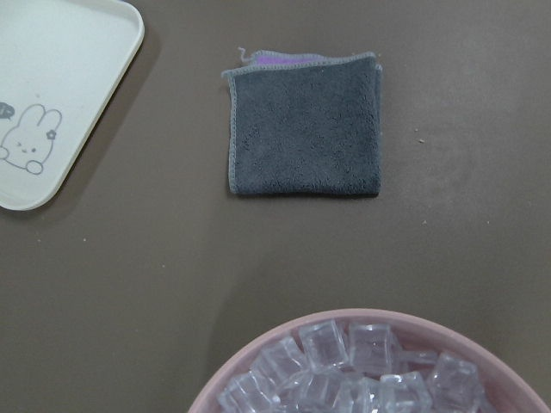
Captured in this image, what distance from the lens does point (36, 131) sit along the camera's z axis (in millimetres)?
371

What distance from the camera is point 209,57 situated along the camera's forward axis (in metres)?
0.372

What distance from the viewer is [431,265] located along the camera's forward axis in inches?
11.83

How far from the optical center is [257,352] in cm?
22.5

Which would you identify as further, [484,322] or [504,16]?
[504,16]

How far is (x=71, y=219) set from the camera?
0.345m

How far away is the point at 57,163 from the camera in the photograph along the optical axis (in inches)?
14.14

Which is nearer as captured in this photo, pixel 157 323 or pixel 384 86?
pixel 157 323

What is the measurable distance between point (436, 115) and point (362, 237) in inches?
4.76

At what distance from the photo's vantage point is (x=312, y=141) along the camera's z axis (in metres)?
0.328

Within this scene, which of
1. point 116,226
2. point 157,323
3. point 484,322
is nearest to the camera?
point 484,322

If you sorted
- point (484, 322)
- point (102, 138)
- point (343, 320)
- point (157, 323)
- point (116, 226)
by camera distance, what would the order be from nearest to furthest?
point (343, 320) → point (484, 322) → point (157, 323) → point (116, 226) → point (102, 138)

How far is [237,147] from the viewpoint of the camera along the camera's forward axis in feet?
1.093

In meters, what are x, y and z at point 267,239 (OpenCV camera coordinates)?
(-0.007, 0.028, 0.321)

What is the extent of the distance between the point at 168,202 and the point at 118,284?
7.8 cm

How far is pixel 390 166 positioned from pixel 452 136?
5.6cm

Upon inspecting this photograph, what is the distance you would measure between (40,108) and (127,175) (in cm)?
11.7

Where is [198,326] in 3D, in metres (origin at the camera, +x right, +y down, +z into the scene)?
(-0.061, 0.094, 0.309)

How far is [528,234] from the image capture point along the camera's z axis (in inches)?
11.74

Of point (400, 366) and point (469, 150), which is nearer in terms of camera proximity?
point (400, 366)

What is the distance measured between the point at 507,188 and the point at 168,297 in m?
0.279

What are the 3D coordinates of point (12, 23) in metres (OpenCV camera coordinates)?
(-0.275, -0.189, 0.411)

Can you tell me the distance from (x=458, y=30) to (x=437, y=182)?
0.471 ft
